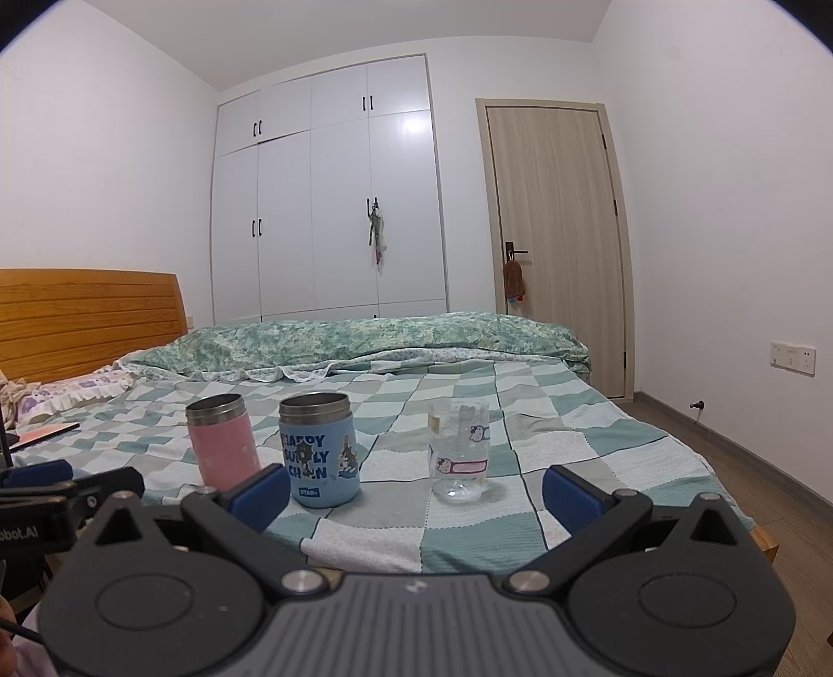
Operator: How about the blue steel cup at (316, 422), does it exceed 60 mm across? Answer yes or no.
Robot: Yes.
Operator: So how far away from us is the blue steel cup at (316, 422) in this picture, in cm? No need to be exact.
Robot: Around 36 cm.
